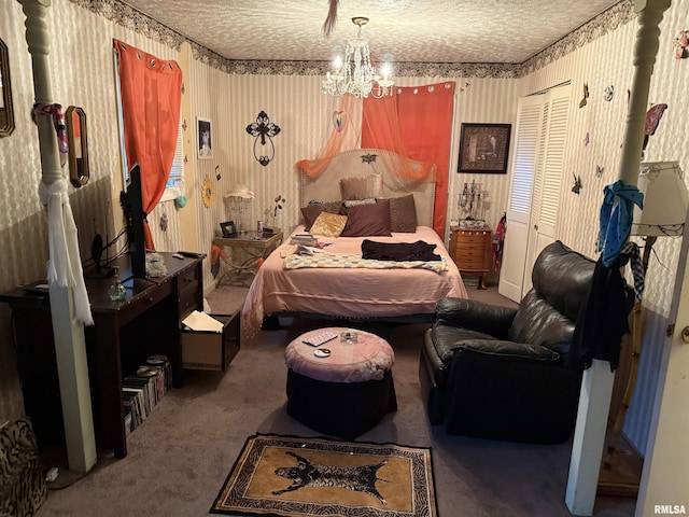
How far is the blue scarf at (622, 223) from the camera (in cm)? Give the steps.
Edge pixels: (622, 181), (606, 267)
Real size ~ 34.3 cm
Size in the image = sqrt((622 - 606)**2 + (267 - 181)**2) = 87 px
Focal length ~ 480 px
Depth = focal length * real size / size in the image = 480 * 34.3 / 87 = 189.2 cm
